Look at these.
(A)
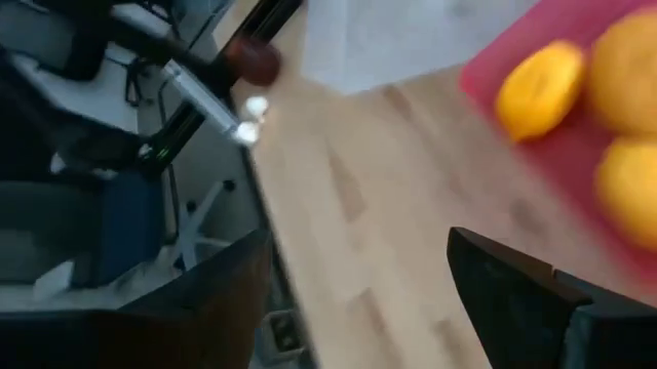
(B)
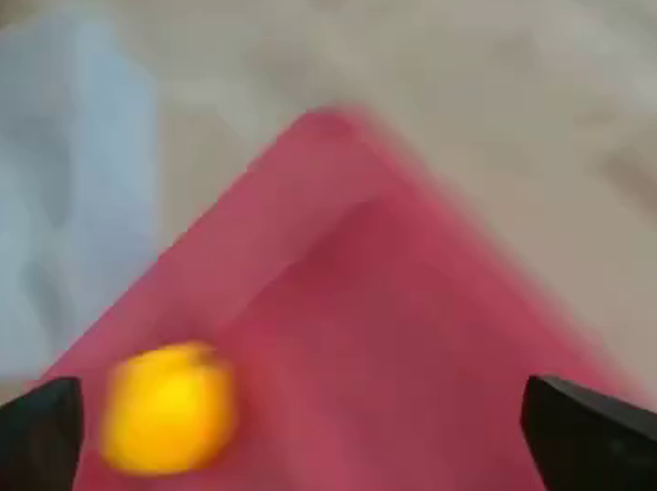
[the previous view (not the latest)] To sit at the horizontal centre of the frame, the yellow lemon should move left.
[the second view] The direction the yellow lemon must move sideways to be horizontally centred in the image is right.
